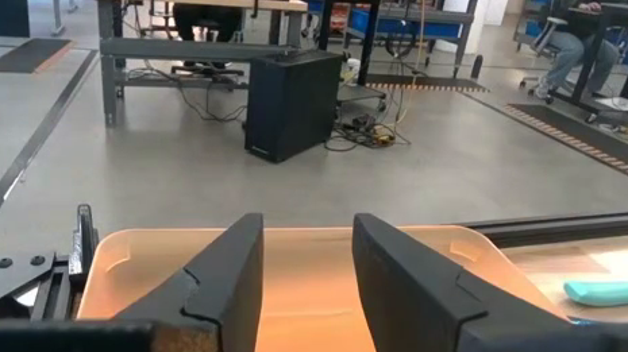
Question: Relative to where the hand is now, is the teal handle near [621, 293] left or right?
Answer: Right

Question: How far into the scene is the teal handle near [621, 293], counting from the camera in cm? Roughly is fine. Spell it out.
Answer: Thirty-four centimetres

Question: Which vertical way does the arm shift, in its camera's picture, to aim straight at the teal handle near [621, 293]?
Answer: Down

